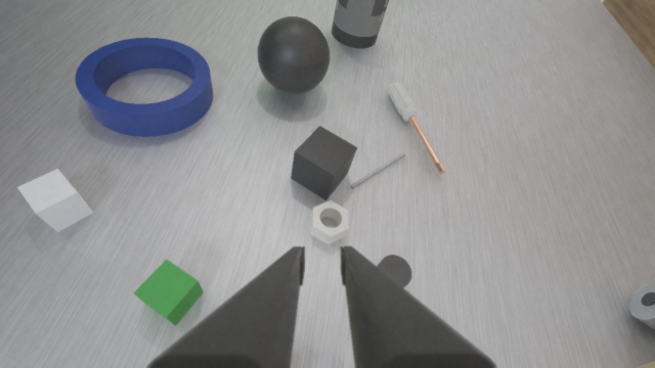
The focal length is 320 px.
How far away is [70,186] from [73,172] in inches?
1.64

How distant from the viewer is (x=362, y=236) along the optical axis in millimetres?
238

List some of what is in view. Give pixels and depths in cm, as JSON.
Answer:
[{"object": "ball", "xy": [293, 55], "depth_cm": 26.3}, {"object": "screwdriver", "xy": [409, 116], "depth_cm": 31.0}, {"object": "nut", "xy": [331, 213], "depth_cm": 23.7}, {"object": "block", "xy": [170, 291], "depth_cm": 17.3}, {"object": "cap", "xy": [396, 269], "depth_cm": 21.1}]

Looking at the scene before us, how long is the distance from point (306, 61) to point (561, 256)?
26.5 cm

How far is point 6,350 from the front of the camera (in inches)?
6.48

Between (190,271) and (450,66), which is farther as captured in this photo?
(450,66)

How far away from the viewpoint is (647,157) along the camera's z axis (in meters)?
0.356

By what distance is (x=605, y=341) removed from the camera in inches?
8.82

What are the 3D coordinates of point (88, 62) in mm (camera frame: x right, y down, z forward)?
(-194, -99, 258)

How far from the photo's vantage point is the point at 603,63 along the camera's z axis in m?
0.471

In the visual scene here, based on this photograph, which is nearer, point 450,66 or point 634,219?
point 634,219

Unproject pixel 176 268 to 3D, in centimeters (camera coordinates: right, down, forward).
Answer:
(-8.6, 4.8, 18.0)

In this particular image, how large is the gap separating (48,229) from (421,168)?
0.280m

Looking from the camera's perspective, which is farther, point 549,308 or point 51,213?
point 549,308

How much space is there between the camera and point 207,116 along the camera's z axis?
0.916 ft

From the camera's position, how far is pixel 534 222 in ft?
0.902

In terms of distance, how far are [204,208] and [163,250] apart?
0.039 meters

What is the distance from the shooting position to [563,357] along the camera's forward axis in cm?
21.3
